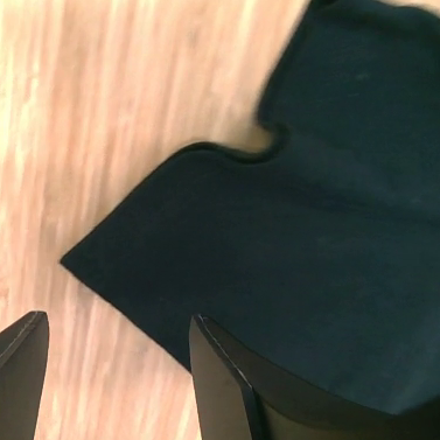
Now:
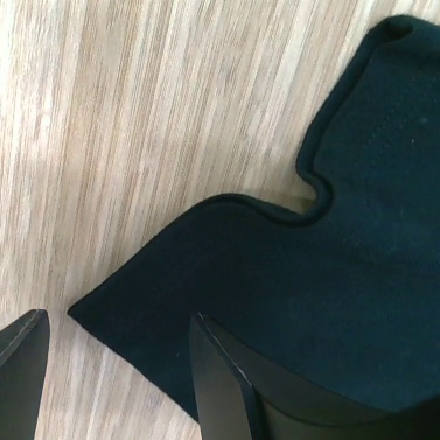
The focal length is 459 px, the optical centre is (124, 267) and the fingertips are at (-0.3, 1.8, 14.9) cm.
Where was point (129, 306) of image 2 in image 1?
[115, 253]
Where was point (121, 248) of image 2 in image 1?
[107, 197]
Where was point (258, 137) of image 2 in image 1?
[222, 92]
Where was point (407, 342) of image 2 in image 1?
[363, 280]
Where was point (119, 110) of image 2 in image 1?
[99, 72]
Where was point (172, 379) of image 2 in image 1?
[158, 324]
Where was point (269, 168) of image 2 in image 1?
[233, 118]
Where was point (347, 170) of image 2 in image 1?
[300, 121]
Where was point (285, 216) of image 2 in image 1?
[249, 159]
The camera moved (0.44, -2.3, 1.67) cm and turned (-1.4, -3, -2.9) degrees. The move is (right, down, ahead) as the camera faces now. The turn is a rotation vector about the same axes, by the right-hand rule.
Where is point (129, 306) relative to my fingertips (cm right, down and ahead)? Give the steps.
Match in image 1: (115, 253)
Lens distortion: small
Without the rotation = (115, 253) rotated by (1.4, 3, 2.9) degrees = (140, 242)
Shift in y = 242 - 306 = -64 px
Pixels from centre = 242 - 267 = -25 px
Depth = (focal length * move down - pixels from centre * move ahead) / shift = (459 * (-2.3) - (-25) * 1.67) / (-64) = (-1055.7 - (-41.75)) / (-64) = -1013.95 / (-64) = 15.8 cm
Right of the camera = (x - centre x) * depth / focal length = (129 - 124) * 15.8 / 459 = 0.2 cm
Down from the camera = (y - centre y) * depth / focal length = (306 - 267) * 15.8 / 459 = 1.3 cm
From the fingertips = (right, down, depth) - fingertips = (0.2, 1.3, 15.8) - (-0.3, 1.8, 14.9) = (0.5, -0.5, 0.9) cm
Would the fingertips close on that exact spot? maybe
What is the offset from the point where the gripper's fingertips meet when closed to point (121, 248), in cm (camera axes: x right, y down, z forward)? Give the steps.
Match in image 1: (107, 197)
Lens distortion: small
Without the rotation = (107, 197) rotated by (1.4, 3, 2.9) degrees = (135, 185)
Shift in y = 185 - 248 = -63 px
Pixels from centre = 185 - 267 = -82 px
Depth = (focal length * move down - pixels from centre * move ahead) / shift = (459 * (-2.3) - (-82) * 1.67) / (-63) = (-1055.7 - (-136.94)) / (-63) = -918.76 / (-63) = 14.6 cm
Right of the camera = (x - centre x) * depth / focal length = (121 - 124) * 14.6 / 459 = -0.1 cm
Down from the camera = (y - centre y) * depth / focal length = (248 - 267) * 14.6 / 459 = -0.6 cm
From the fingertips = (right, down, depth) - fingertips = (-0.1, -0.6, 14.6) - (-0.3, 1.8, 14.9) = (0.2, -2.4, -0.3) cm
Would the fingertips close on that exact spot? no
